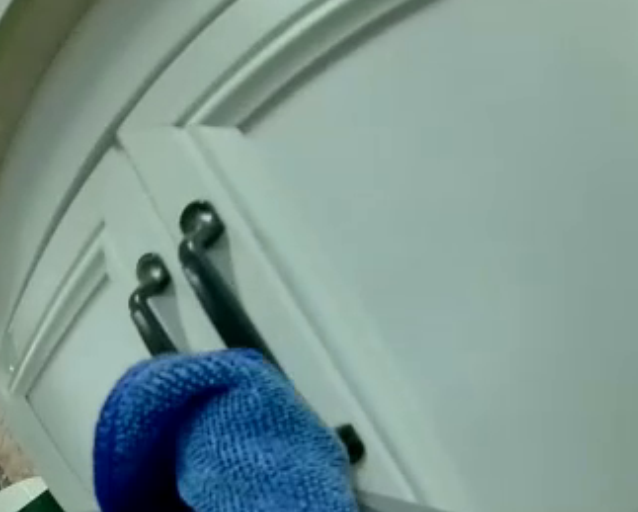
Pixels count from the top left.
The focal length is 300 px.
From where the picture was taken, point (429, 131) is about 10.7cm away.
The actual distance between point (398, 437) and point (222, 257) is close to 10.5cm.
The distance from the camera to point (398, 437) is 10.7cm.
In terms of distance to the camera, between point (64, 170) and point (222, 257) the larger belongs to point (64, 170).
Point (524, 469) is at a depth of 9.8cm.
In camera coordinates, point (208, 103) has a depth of 12.1cm.
